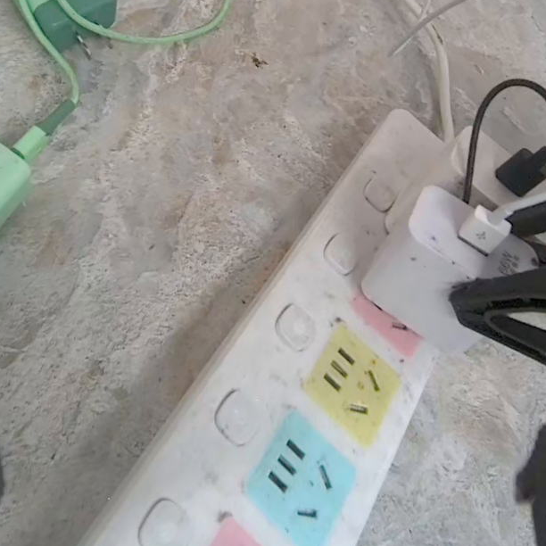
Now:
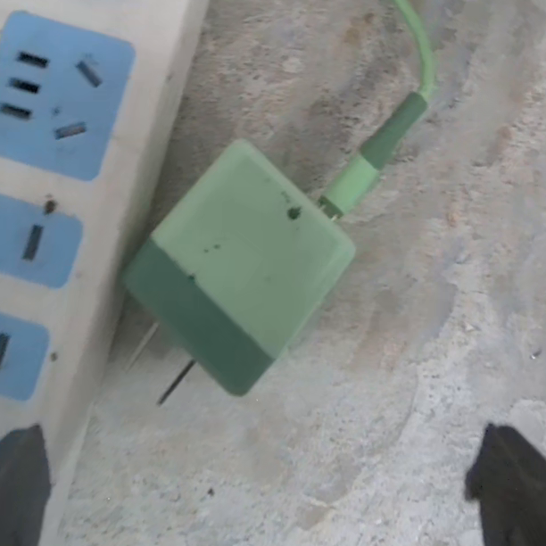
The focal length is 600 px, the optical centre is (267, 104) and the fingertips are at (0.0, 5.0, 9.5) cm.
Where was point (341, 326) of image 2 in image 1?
[27, 242]
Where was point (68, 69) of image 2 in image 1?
out of view
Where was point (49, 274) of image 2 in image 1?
out of view
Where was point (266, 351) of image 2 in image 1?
out of view
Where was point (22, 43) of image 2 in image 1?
out of view
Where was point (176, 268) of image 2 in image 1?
out of view
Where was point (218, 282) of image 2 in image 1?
out of view
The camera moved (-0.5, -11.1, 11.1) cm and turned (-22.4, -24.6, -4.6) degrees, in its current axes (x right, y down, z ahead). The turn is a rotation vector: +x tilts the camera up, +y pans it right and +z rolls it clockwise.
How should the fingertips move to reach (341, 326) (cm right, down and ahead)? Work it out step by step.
Same point in image 1: (27, 242)
Lens distortion: small
Without the rotation = (27, 242) rotated by (22.4, 24.6, 4.6) degrees = (300, -9)
Disparity in y = -9 - 326 = -335 px
Pixels from centre = -9 - 104 = -113 px
Depth = (focal length × move down - pixels from centre × move ahead) / disparity = (600 × (-11.1) - (-113) × 11.1) / (-335) = (-6660 - (-1254.3)) / (-335) = -5405.7 / (-335) = 16.1 cm
Right of the camera ≈ 2.0 cm
Down from the camera ≈ 5.6 cm
From the fingertips = (right, down, depth) - fingertips = (2.0, 5.6, 16.1) - (0.0, 5.0, 9.5) = (2.0, 0.6, 6.6) cm
Between the fingers? no
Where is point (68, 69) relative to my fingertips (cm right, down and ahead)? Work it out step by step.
Same point in image 1: out of view, so can't triangulate
Depth ≈ 14.4 cm
Right of the camera = (x - centre x) × depth / focal length = (68 - 267) × 14.4 / 600 = -4.8 cm
Down from the camera = (y - centre y) × depth / focal length = (69 - 104) × 14.4 / 600 = -0.8 cm
From the fingertips = (right, down, depth) - fingertips = (-4.8, -0.8, 14.4) - (0.0, 5.0, 9.5) = (-4.8, -5.8, 4.9) cm
Between the fingers? no
